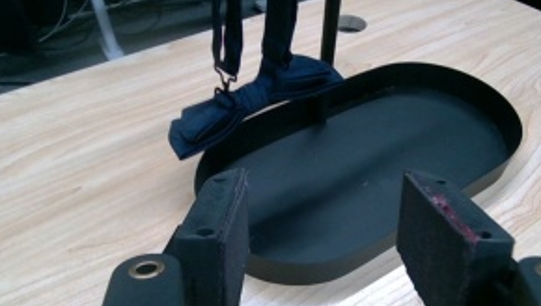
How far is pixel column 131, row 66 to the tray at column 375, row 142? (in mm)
287 mm
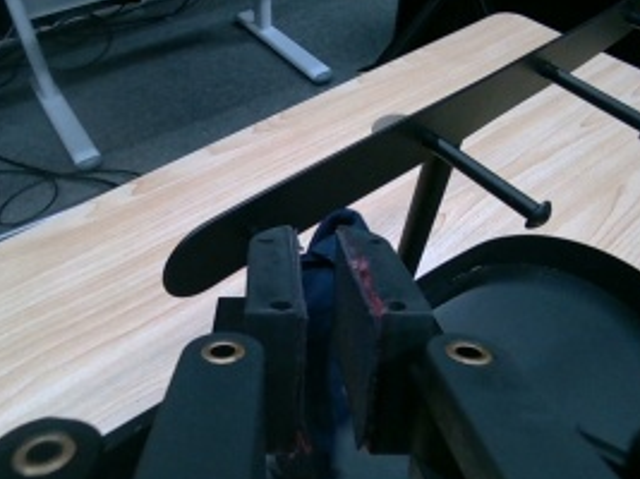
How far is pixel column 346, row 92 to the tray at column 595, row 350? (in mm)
298 mm
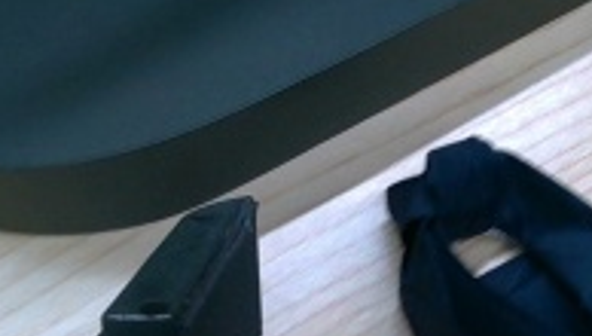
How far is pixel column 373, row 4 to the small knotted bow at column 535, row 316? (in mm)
101 mm
